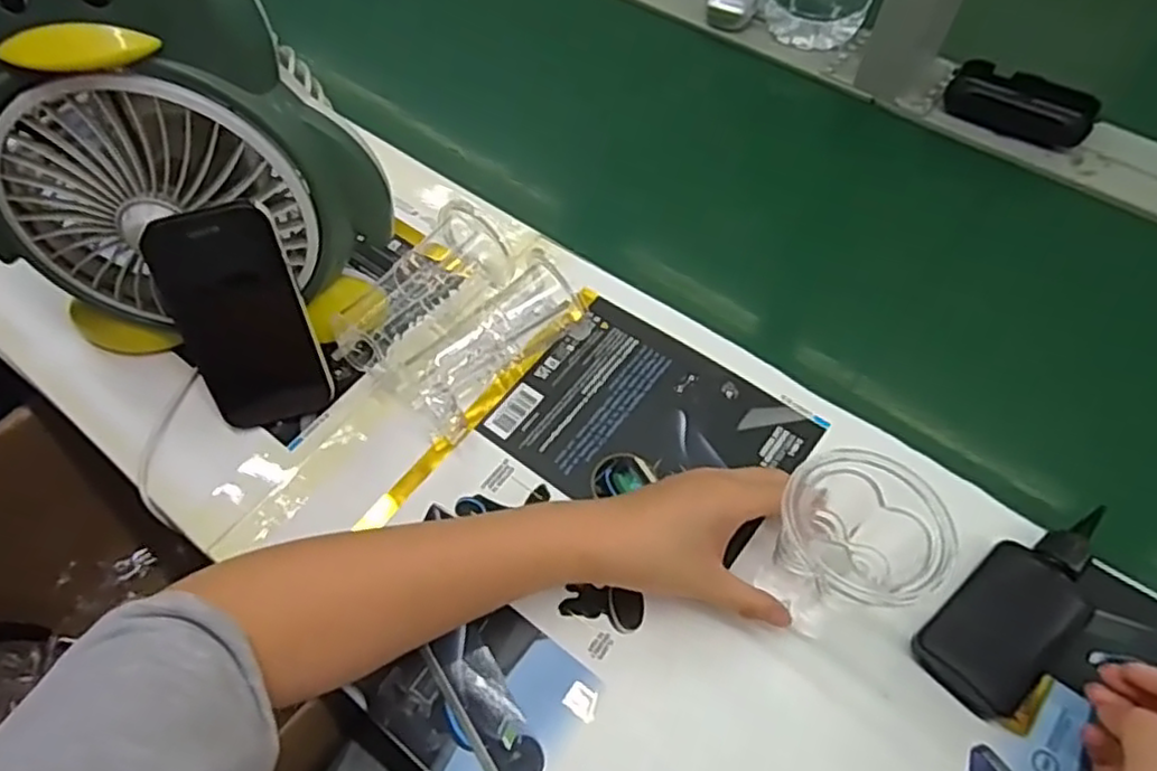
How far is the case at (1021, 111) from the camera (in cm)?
64.4
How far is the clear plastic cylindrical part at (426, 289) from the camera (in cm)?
53.6
